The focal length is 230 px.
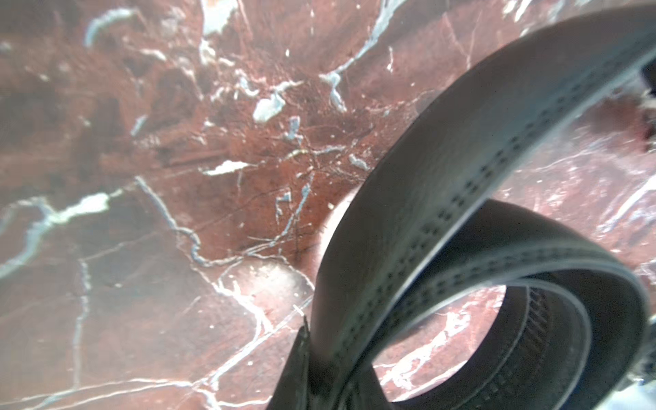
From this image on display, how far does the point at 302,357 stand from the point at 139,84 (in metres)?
0.10

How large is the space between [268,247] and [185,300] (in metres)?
0.05

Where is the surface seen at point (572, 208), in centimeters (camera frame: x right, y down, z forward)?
(16.2, 0.2, 15.2)

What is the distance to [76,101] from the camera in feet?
0.25

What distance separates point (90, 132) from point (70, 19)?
0.100 ft

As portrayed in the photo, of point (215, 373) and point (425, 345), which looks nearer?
point (215, 373)

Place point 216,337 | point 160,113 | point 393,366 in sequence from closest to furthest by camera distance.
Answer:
point 160,113
point 216,337
point 393,366

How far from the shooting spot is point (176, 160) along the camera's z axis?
3.45 inches

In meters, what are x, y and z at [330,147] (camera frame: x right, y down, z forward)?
(0.001, -0.023, 0.100)

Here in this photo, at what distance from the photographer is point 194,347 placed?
0.12 metres

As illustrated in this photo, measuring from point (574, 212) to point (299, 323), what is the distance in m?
0.19

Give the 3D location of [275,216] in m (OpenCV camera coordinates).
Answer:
(-0.024, 0.005, 0.105)

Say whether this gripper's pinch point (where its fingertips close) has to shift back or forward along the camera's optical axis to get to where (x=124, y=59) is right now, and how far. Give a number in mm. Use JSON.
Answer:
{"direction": "back", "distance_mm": 21}

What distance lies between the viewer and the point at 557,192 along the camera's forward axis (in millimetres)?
143

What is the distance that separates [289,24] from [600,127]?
180 mm

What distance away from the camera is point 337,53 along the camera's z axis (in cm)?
8.8

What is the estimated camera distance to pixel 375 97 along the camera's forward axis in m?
0.10

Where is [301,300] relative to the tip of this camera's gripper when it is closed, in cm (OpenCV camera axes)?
(-1.4, -0.2, 2.9)

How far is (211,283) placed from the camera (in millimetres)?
108

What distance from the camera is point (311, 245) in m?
0.11

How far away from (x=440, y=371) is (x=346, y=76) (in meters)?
0.21

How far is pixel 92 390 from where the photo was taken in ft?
0.37

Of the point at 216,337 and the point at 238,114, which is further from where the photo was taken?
the point at 216,337

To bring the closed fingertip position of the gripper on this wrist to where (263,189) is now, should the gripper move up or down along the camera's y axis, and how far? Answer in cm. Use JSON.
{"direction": "up", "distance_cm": 5.7}

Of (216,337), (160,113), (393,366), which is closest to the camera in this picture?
(160,113)

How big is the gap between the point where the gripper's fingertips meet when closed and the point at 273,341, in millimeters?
50

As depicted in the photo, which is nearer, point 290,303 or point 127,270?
point 127,270
